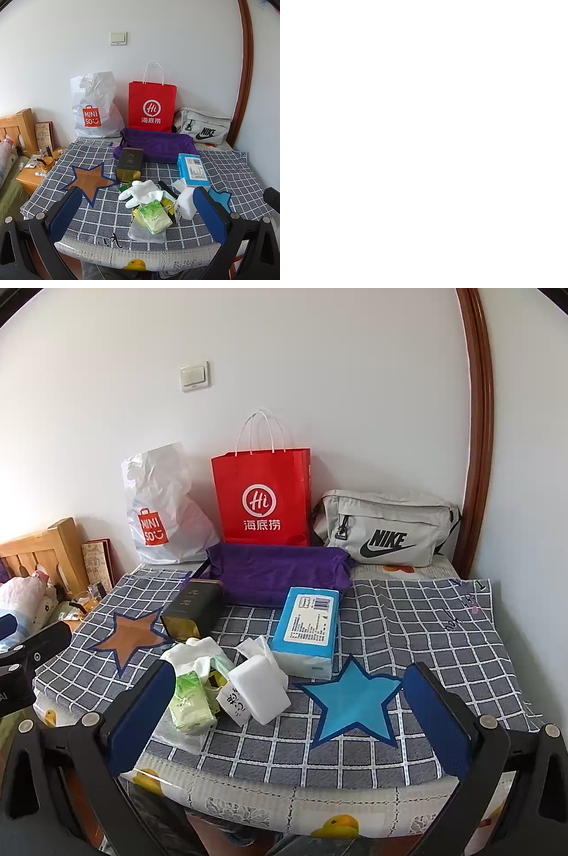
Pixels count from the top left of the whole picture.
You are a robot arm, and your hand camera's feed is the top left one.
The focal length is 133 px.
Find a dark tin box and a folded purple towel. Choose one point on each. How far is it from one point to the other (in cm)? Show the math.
Dark tin box: at (129, 165), depth: about 40.9 cm
Folded purple towel: at (157, 144), depth: about 62.8 cm
Offset across the image: about 13.9 cm
Depth offset = 62.8 - 40.9 = 21.9 cm
Straight-line distance = sqrt(offset across the image^2 + depth offset^2) = sqrt(13.9^2 + 21.9^2) = 25.9 cm
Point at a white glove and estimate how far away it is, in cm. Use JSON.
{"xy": [142, 193], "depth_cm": 34.4}
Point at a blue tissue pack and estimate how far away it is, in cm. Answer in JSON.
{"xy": [193, 170], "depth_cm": 40.7}
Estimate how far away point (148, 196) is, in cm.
33.6
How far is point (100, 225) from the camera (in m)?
0.294
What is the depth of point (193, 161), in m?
0.446
